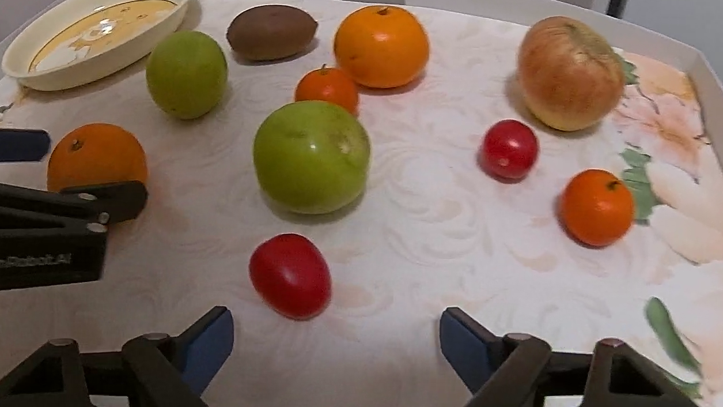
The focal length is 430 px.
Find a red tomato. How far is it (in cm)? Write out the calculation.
Location: (290, 274)
Opposite edges: (272, 238), (311, 318)
Span in pixels = √((311 - 272)² + (318 - 238)²) = 89 px
True span ≈ 3.6 cm
Distance from the camera = focal length × true span / span in pixels = 430 × 3.6 / 89 = 17.4 cm
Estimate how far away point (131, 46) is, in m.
0.290
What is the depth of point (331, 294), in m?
0.182
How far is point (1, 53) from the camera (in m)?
0.325
